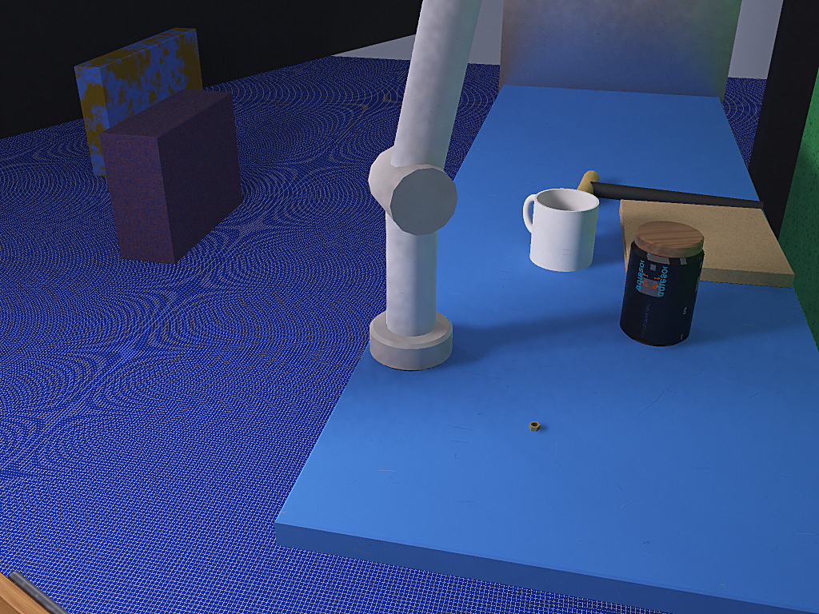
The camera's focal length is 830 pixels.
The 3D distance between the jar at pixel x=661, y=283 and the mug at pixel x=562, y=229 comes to 0.22 meters.
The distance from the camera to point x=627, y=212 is 1.28 meters.
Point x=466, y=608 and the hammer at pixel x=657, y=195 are 0.83 meters apart.
